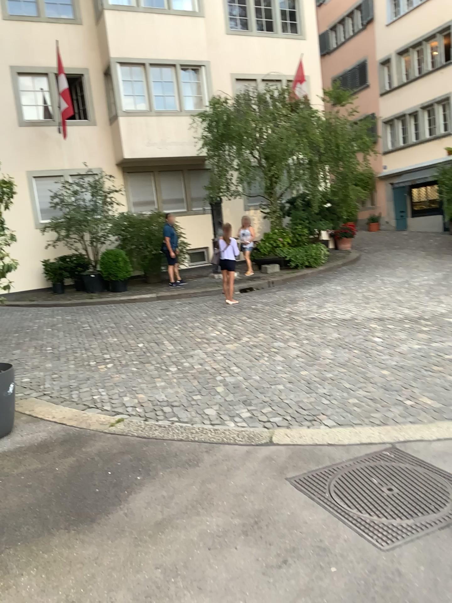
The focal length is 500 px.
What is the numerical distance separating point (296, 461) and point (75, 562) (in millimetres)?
1489

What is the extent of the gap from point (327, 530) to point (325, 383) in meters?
2.39

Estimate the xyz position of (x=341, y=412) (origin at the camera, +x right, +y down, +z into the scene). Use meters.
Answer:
(0.93, 0.92, 4.08)

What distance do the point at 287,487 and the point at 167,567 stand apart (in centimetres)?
91

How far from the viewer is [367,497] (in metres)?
2.72

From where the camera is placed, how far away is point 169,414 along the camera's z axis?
4281mm

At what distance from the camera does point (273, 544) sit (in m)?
2.33

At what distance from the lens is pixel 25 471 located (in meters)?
3.34

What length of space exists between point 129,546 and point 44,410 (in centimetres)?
245

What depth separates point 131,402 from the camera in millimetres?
4602

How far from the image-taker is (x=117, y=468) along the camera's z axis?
3.30m

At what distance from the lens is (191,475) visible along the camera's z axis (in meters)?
3.12

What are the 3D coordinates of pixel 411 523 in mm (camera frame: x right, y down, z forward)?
(905, 1090, 2449)

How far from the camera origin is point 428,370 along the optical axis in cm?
484

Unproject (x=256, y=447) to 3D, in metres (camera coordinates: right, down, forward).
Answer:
(0.21, 1.04, 3.51)

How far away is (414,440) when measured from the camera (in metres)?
3.46
